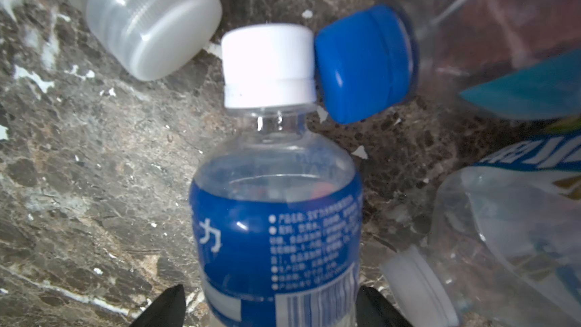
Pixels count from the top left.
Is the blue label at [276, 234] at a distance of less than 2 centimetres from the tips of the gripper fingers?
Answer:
no
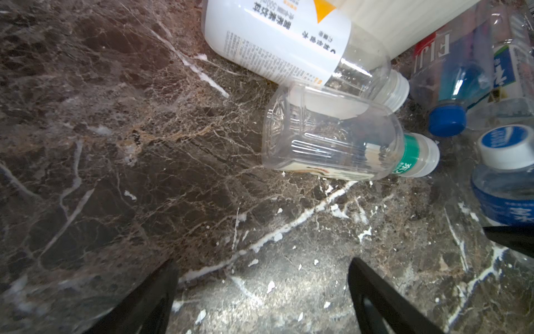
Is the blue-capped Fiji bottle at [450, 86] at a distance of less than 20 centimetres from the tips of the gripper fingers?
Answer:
no
